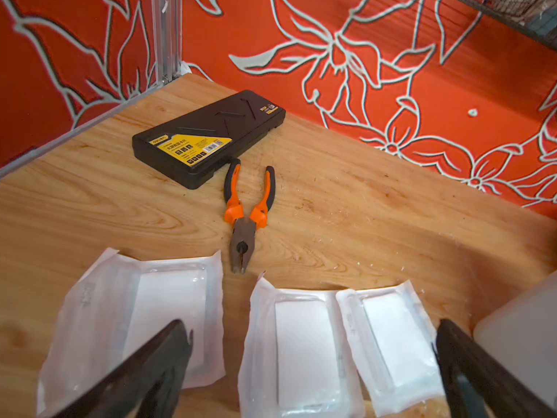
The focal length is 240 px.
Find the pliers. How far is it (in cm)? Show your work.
Location: (245, 224)
Edge pixels: (224, 213), (266, 222)
Apparent size = sqrt((266 - 224)**2 + (222 - 213)**2) = 43 px
Physical size ~ 4.6 cm
Distance = focal length * physical size / apparent size = 240 * 4.6 / 43 = 25.7 cm
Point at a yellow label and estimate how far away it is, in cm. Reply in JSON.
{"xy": [189, 147], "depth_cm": 29.8}
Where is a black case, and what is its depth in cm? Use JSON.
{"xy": [235, 119], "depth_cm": 38.0}
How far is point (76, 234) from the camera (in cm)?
21.1
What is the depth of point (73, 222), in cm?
21.7
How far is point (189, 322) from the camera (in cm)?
18.1
